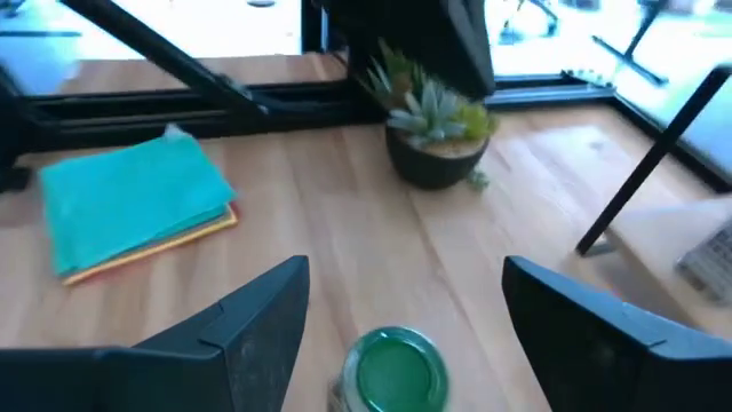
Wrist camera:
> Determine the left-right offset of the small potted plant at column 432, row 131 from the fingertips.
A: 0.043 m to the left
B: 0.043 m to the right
B: 0.043 m to the right
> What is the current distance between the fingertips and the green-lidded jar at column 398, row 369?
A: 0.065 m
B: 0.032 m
A: 0.065 m
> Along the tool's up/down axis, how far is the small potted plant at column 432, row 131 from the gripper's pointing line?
0.003 m up
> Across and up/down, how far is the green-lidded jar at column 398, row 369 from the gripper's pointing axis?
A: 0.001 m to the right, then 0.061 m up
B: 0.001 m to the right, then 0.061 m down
B: 0.001 m to the right, then 0.061 m down
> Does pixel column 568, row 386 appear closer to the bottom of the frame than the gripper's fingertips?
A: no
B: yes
B: yes
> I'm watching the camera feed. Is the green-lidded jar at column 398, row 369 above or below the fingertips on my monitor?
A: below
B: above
A: below
